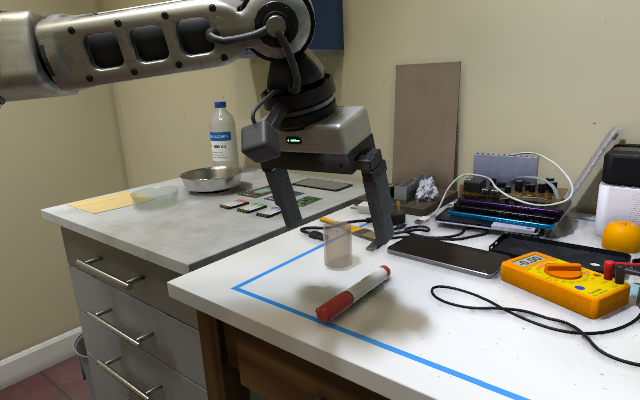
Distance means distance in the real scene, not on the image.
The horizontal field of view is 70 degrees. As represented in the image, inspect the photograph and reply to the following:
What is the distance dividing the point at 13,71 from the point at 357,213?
1.983 ft

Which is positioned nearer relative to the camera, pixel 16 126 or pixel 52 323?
pixel 16 126

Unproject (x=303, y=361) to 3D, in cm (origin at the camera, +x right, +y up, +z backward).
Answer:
(-1.8, -17.5, -49.3)

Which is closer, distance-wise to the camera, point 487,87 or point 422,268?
point 422,268

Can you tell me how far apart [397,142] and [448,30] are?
24.8 centimetres

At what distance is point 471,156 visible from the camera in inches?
36.30

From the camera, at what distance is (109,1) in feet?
5.364

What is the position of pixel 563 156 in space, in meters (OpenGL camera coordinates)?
(0.436, 0.078, -0.815)

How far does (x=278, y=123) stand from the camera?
1.231ft

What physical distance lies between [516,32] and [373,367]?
0.679 metres

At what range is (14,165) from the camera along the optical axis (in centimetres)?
154.1

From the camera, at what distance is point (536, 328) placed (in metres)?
0.459

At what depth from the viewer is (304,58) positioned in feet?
1.244

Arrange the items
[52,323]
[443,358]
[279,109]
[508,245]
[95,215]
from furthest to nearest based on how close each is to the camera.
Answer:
[52,323]
[95,215]
[508,245]
[443,358]
[279,109]

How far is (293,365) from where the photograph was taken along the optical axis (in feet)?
1.658

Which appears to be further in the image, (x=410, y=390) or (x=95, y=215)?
(x=95, y=215)

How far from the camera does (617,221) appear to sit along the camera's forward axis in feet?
2.119

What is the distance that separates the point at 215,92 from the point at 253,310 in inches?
39.41

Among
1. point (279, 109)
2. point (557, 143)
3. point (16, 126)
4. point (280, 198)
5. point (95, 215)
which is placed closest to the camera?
point (279, 109)

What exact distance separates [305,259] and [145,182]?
4.279 ft

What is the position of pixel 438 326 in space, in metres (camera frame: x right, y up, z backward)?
(0.123, -0.131, -0.471)

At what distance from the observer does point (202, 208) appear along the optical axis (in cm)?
94.9

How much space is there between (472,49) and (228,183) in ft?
1.943
